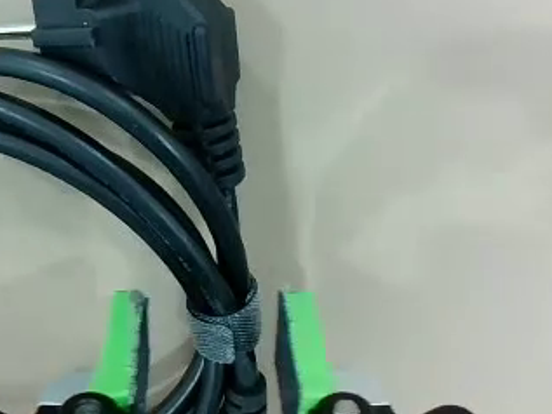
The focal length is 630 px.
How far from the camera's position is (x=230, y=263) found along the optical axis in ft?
0.472

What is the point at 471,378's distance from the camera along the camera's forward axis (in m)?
0.192

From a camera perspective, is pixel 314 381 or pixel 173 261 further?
pixel 173 261

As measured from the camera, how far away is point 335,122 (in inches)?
6.47

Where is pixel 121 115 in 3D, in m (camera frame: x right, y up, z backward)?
(-0.033, 0.020, -0.132)

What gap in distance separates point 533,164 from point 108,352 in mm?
124

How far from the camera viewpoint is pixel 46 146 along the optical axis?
13.5 centimetres

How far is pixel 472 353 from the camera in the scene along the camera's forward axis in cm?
18.9

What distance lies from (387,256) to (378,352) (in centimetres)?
3.2

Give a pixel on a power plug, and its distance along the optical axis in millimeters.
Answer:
[134,9], 126 millimeters

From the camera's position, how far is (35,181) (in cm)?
16.8

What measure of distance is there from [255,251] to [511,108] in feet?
0.268

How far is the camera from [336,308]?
182mm

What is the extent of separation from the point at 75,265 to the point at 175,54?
78 millimetres

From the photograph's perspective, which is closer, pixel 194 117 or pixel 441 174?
pixel 194 117

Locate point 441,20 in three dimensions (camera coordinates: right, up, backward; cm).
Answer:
(4.4, 4.8, -15.6)

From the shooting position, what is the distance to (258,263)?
17.7 cm

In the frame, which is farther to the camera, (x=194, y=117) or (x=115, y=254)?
(x=115, y=254)
